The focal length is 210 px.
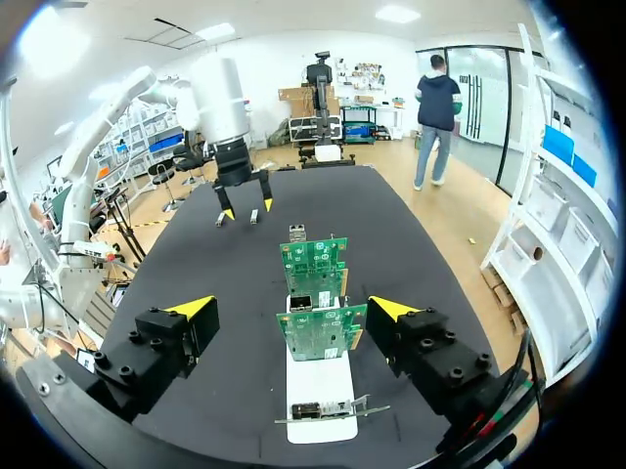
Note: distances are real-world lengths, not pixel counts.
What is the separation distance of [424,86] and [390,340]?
2.238 metres

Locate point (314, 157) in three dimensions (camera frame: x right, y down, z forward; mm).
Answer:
(171, -842, 2380)

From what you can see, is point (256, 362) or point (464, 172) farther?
point (464, 172)

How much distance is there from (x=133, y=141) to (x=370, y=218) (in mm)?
5357

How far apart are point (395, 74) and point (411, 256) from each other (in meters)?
4.712

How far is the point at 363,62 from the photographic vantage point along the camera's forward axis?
3036mm

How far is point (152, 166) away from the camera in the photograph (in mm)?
1945

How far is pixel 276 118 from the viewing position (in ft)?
11.990

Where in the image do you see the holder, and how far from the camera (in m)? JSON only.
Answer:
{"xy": [318, 375], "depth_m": 0.205}

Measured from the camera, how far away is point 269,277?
35.4 cm

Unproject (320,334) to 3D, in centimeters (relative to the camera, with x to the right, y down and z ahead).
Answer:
(1.7, 8.9, 15.5)

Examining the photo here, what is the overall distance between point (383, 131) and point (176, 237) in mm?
4327

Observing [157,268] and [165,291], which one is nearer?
[165,291]

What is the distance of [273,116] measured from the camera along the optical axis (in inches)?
142.87

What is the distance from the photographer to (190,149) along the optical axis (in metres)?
2.024

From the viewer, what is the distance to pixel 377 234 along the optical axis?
16.23 inches

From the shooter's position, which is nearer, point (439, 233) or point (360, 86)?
point (439, 233)

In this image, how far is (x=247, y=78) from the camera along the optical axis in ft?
10.196
